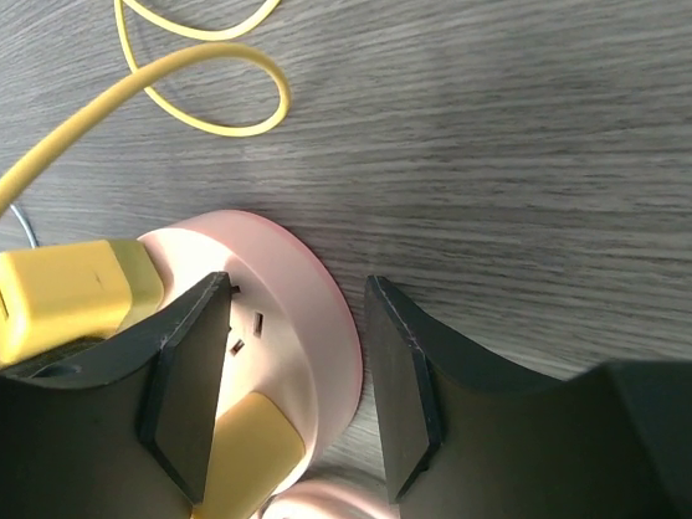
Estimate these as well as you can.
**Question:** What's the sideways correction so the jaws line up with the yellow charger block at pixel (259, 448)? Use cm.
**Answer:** From here, 1.0 centimeters left.

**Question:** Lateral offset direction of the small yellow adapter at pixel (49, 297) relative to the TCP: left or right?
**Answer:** Left for the small yellow adapter at pixel (49, 297).

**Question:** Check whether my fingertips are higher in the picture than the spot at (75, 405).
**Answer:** Yes.

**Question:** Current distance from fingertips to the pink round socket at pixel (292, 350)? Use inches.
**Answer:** Distance is 0.8 inches.

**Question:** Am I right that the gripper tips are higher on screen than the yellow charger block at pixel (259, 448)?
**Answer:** Yes.

